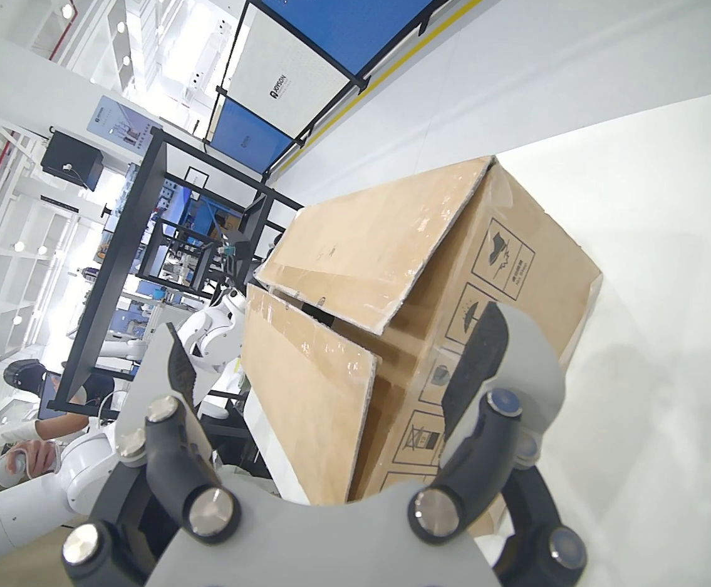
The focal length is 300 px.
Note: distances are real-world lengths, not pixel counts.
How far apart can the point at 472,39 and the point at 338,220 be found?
6.734ft

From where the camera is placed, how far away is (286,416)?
24.8 cm

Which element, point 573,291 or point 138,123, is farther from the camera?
point 138,123

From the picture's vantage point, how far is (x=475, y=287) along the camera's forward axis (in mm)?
175

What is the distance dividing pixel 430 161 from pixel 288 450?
5.442 feet

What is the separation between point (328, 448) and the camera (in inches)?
7.18

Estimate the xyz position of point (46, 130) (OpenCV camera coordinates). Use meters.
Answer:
(-2.783, -1.469, 2.433)

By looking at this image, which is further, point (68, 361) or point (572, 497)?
point (68, 361)

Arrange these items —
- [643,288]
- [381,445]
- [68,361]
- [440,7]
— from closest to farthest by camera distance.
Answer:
[381,445] → [643,288] → [68,361] → [440,7]

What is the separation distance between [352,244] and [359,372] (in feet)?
0.366

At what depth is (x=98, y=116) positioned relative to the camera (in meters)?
2.569

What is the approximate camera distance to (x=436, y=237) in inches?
6.38

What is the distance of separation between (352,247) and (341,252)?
14mm

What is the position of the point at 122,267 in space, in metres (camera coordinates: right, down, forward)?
(-0.672, -0.070, 0.837)

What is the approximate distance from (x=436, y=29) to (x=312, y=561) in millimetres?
2791

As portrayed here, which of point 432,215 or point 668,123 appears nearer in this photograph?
point 432,215

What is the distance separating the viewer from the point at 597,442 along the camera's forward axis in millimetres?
222

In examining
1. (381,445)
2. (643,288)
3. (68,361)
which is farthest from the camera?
(68,361)

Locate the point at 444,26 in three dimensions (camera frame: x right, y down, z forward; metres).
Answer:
(0.602, -1.784, 1.956)

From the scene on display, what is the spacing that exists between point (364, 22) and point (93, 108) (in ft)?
8.287

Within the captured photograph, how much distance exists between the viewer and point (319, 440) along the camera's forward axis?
19.3cm

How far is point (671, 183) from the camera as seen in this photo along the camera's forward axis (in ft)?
0.749

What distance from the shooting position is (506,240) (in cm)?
18.0
